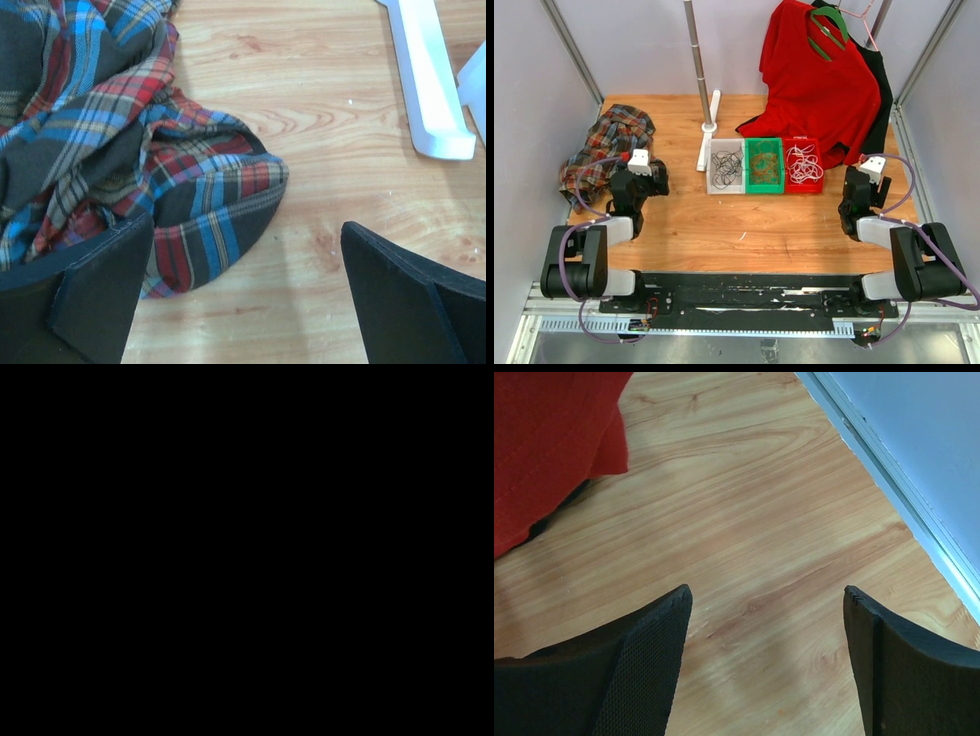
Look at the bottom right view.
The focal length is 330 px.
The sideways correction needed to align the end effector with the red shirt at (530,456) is 59 millimeters left.
